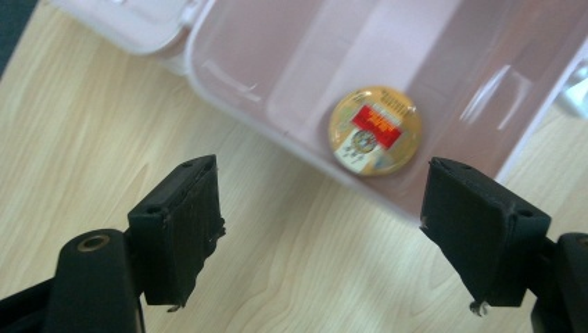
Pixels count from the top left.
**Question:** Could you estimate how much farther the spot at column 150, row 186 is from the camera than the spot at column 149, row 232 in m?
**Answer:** about 0.226m

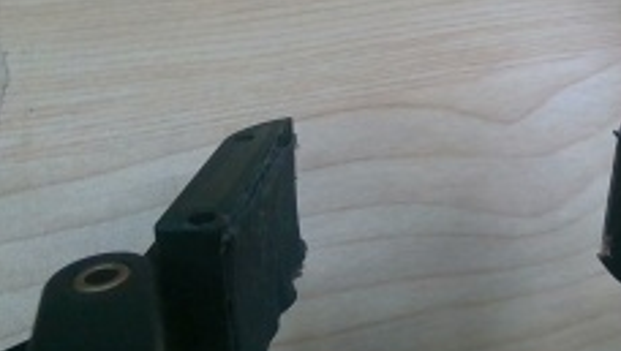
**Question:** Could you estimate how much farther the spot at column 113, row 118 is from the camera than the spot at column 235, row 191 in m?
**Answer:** about 0.067m

